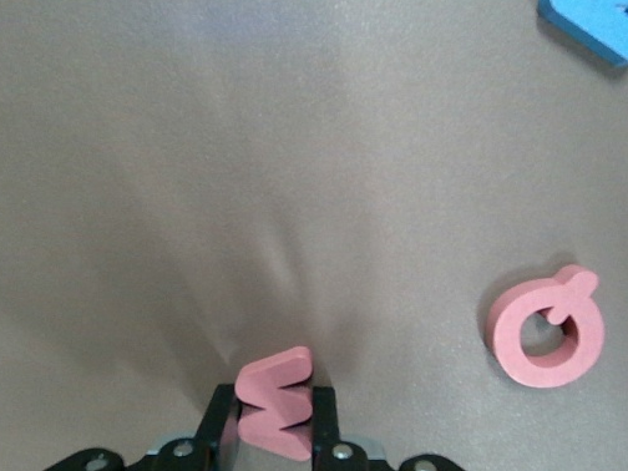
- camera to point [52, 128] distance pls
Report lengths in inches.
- About 6 inches
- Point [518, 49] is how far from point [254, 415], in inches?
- About 5 inches
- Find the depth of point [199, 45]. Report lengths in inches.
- About 5 inches
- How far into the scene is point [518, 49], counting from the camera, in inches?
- About 5 inches
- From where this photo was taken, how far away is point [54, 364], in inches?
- About 6 inches
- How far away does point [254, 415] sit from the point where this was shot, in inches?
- About 6 inches
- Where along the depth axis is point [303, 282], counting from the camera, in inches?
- About 6 inches
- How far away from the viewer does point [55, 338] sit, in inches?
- About 6 inches
